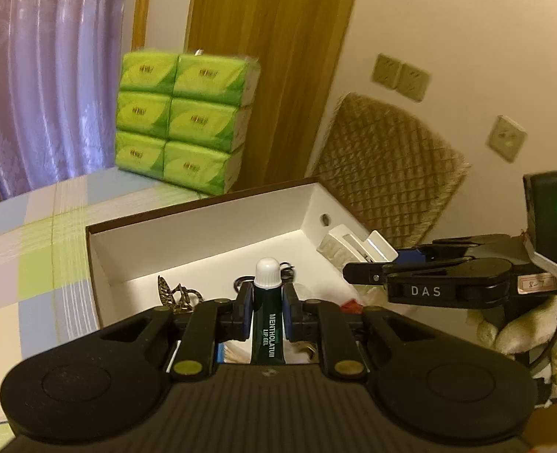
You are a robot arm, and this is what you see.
Depth estimate for the checked tablecloth at (x=34, y=268), please. -> 30.3 cm
Would the dark green lip gel tube at (x=267, y=319) be farther from the viewpoint than the brown box at (x=200, y=242)? -> no
depth of the surface at (x=89, y=185) relative to the patterned hair clip at (x=175, y=295), how much more -> 12.4 cm
Distance between the patterned hair clip at (x=175, y=295) and the brown box at (x=200, y=242) please -> 8.2 cm
which of the surface at (x=448, y=156) and the surface at (x=400, y=244) does the camera see from farther away -> the surface at (x=400, y=244)
